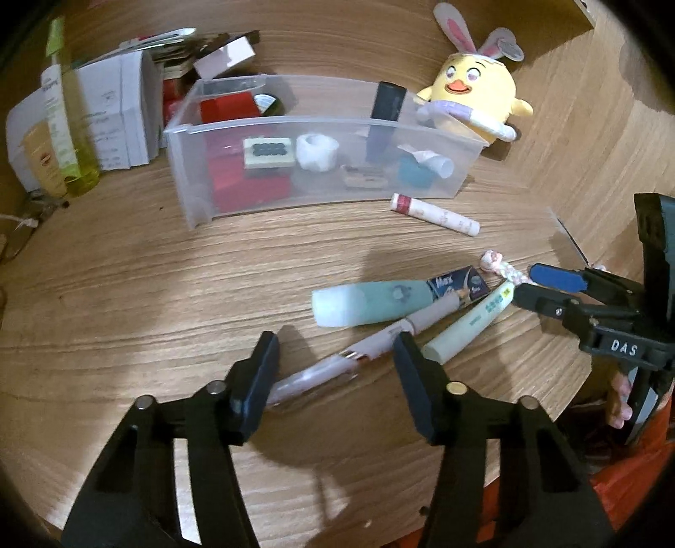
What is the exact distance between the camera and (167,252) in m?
0.149

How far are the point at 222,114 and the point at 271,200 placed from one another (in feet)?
0.342

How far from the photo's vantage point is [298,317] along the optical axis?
14.0 cm

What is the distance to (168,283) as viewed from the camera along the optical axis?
0.445 ft

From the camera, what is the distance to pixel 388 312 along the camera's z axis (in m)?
0.137

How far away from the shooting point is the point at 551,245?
0.245 metres

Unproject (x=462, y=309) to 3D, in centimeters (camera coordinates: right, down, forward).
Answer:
(8.5, 2.5, 15.9)

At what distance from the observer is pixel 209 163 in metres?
0.133

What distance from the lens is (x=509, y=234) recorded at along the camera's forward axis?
0.764ft

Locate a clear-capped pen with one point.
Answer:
[338,365]

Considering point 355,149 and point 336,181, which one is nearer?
point 355,149

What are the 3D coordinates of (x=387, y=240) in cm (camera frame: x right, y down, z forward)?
(3.7, -2.4, 19.0)

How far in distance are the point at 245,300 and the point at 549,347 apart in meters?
0.230

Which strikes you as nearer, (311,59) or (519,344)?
(519,344)

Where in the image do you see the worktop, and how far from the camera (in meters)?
[127, 304], 0.121 meters

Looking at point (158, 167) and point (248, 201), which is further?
point (158, 167)

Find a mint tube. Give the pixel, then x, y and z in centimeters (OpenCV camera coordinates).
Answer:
(367, 304), at (1.6, 1.7, 13.7)

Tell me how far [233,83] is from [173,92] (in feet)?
0.257

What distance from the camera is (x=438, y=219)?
205mm

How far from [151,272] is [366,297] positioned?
0.453ft

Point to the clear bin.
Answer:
[321,122]

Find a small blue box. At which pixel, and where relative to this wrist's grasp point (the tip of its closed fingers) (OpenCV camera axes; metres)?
(462, 283), offset (0.086, -0.027, 0.032)
